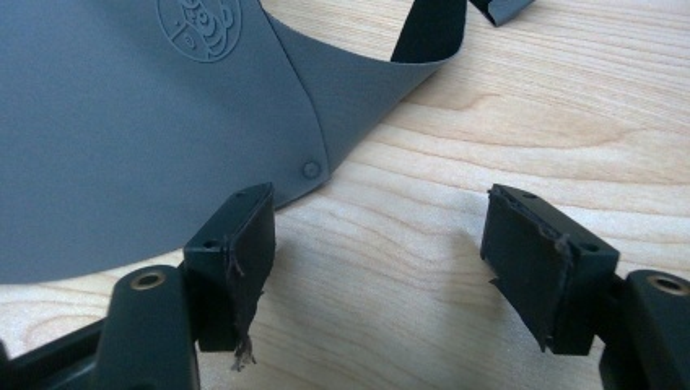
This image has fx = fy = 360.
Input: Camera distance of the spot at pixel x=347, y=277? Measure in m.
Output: 0.104
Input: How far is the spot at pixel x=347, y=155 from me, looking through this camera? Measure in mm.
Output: 123
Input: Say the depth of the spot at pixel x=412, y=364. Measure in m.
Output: 0.093
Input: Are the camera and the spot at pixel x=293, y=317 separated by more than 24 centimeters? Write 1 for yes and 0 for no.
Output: 0
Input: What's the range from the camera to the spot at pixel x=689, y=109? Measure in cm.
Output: 13.6
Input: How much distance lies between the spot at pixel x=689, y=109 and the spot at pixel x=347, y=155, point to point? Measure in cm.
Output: 13.4
